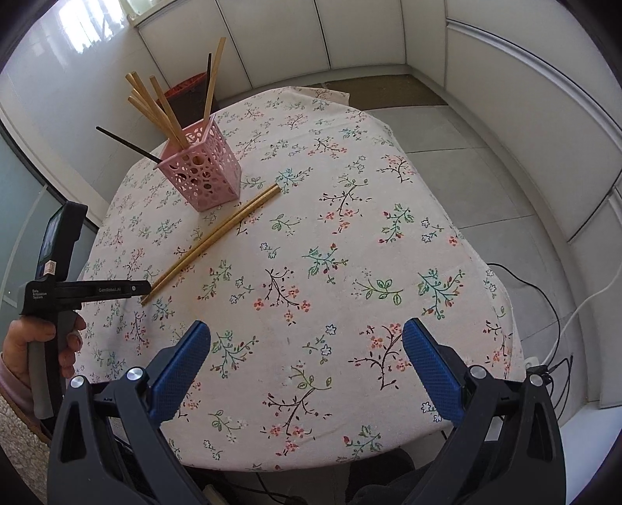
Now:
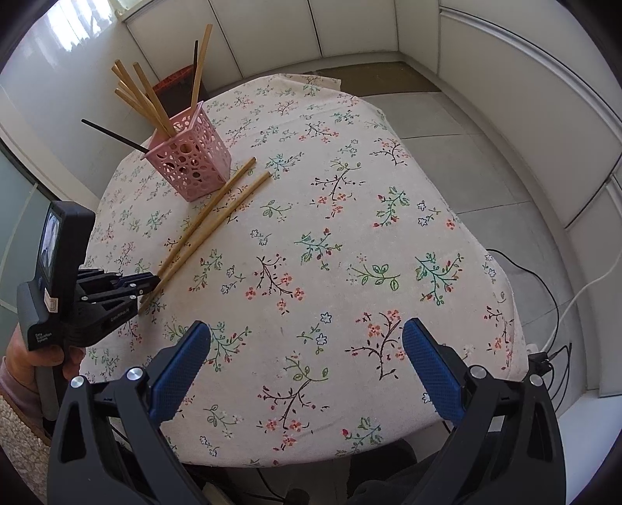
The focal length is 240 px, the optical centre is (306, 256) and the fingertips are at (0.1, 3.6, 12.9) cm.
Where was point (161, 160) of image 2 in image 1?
[173, 170]
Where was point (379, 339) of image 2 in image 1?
[381, 351]
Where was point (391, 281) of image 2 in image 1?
[394, 295]
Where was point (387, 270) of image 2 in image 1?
[390, 285]
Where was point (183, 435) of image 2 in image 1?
[187, 438]
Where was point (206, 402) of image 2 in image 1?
[212, 407]
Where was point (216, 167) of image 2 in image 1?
[227, 180]
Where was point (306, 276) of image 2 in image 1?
[312, 289]
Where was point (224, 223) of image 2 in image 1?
[233, 234]
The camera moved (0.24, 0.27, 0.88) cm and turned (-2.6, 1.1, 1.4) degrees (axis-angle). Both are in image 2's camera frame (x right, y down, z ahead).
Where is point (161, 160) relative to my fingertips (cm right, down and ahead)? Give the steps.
Match in image 1: (173, 170)
Lens distortion: too large to triangulate
Depth by eye ≈ 22.5 cm
Right of the camera ≈ -16.9 cm
Down from the camera ≈ -11.2 cm
From the fingertips = (right, down, depth) - fingertips = (-16.9, -11.2, 22.5) - (0.1, 3.6, 12.9) = (-17.0, -14.8, 9.6) cm
Between the fingers? no
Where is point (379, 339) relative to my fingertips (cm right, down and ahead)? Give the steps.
Match in image 1: (381, 351)
Lens distortion: small
With the camera's turn undone = (381, 351) rotated by (2.6, -1.1, -1.4) degrees = (377, 336)
Shift in y = 336 - 339 = -3 px, too small to triangulate
Depth by eye ≈ 17.6 cm
Right of the camera ≈ 5.8 cm
Down from the camera ≈ 6.6 cm
From the fingertips = (right, down, depth) - fingertips = (5.8, 6.6, 17.6) - (0.1, 3.6, 12.9) = (5.7, 3.0, 4.7) cm
Between the fingers? no
